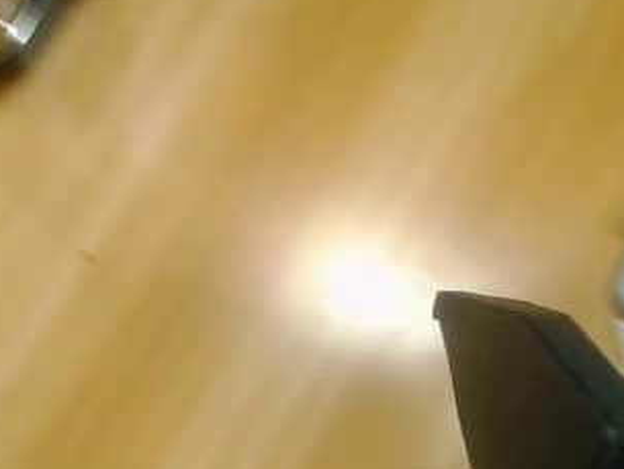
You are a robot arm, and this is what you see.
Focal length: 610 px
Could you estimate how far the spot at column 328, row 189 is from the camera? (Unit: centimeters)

~30.7 cm

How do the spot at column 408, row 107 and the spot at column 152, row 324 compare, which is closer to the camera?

the spot at column 152, row 324

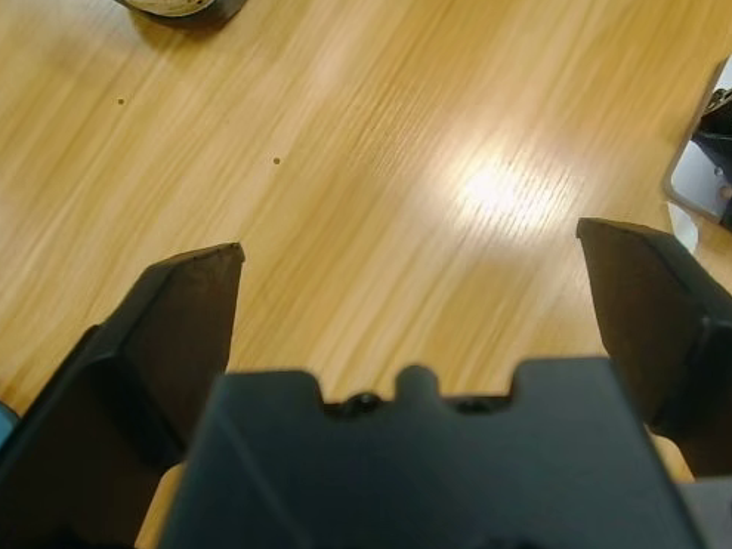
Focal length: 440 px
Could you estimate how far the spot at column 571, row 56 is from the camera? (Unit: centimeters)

~27.7 cm

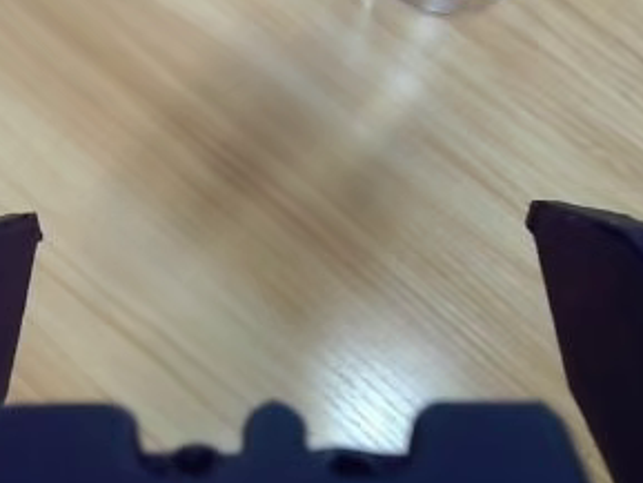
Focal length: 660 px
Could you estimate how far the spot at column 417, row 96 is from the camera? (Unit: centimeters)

~29.3 cm

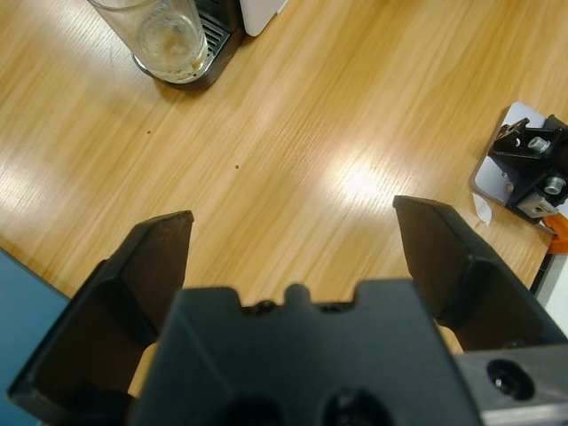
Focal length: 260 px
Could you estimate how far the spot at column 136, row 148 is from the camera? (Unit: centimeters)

~27.3 cm

